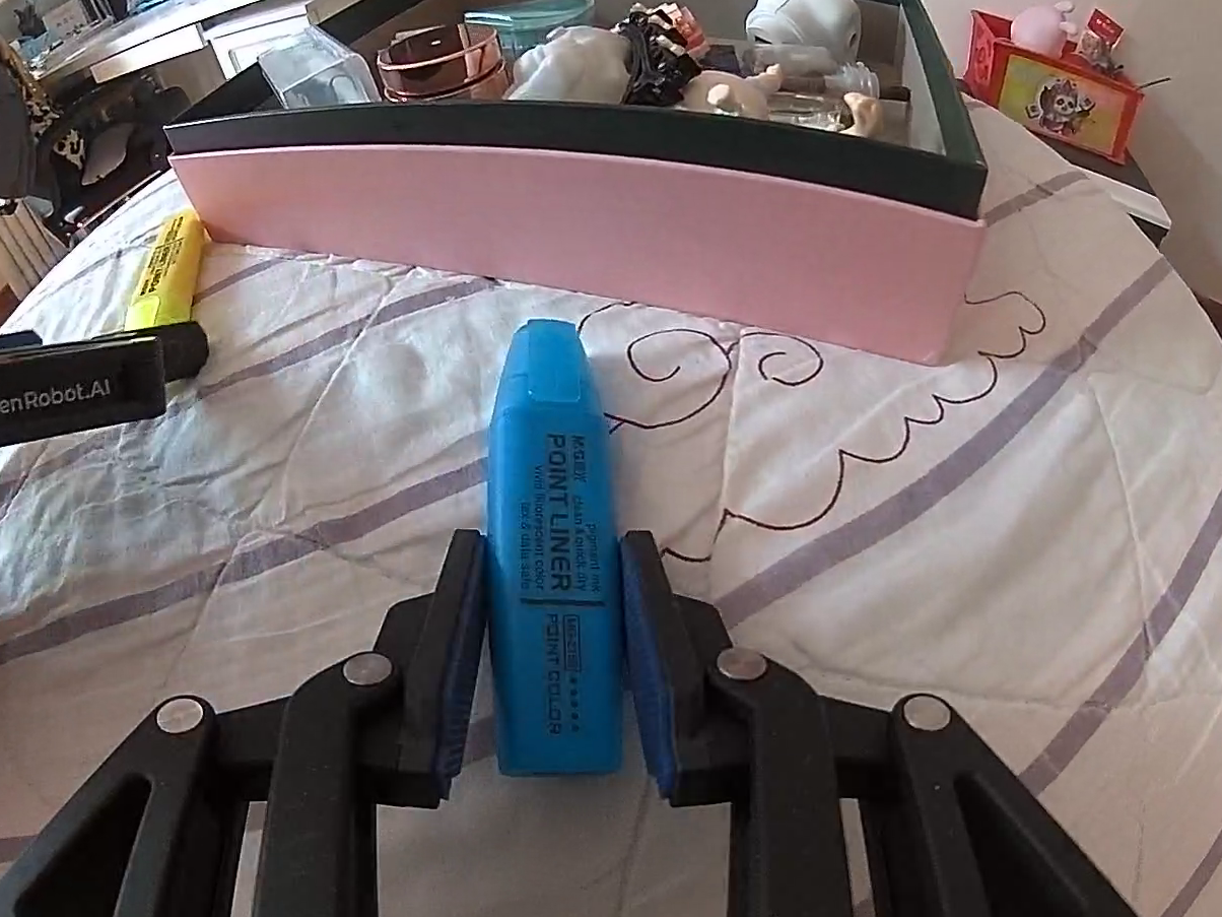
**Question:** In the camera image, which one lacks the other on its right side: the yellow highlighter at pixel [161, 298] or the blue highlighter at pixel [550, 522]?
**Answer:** The blue highlighter

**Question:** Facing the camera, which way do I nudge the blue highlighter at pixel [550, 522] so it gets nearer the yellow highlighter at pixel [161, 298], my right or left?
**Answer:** Right

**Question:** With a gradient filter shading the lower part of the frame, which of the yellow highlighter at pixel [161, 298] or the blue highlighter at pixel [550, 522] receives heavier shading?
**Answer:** The blue highlighter

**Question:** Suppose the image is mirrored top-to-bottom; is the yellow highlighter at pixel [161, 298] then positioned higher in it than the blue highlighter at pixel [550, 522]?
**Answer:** No

